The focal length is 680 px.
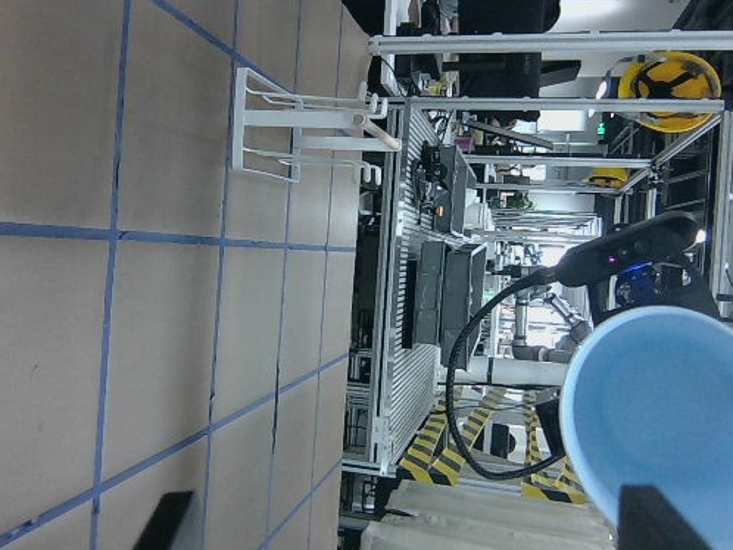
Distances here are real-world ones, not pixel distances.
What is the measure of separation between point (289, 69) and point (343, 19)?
0.333 metres

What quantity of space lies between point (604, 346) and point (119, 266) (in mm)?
478

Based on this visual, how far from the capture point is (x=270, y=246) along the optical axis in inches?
40.81

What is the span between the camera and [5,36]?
1.592ft

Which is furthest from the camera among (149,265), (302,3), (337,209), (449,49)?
(449,49)

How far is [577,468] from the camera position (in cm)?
29.8

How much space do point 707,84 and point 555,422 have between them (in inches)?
75.34

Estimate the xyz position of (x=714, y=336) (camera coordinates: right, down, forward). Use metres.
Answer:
(0.159, 0.028, 0.315)

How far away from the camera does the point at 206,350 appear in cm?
84.8

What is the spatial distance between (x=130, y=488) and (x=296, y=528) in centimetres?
62.1

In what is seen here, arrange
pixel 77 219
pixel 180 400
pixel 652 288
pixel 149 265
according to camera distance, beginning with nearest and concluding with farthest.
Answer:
pixel 652 288 < pixel 77 219 < pixel 149 265 < pixel 180 400

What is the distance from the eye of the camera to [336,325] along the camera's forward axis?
144.4 centimetres

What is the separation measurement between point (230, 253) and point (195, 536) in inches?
30.19

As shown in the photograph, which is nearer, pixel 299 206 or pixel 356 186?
pixel 299 206

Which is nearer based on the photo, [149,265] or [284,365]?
[149,265]

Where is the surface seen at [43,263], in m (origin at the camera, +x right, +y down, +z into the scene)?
(-0.261, -0.009, 0.545)

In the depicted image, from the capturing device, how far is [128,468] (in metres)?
0.696

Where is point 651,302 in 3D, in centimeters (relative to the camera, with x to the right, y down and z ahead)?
(17.3, 1.6, 41.9)

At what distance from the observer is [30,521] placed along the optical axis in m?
0.555

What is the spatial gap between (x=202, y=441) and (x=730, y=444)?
0.674 m

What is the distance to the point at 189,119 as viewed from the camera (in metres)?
0.760

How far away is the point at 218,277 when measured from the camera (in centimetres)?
86.5

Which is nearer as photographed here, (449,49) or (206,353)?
(206,353)
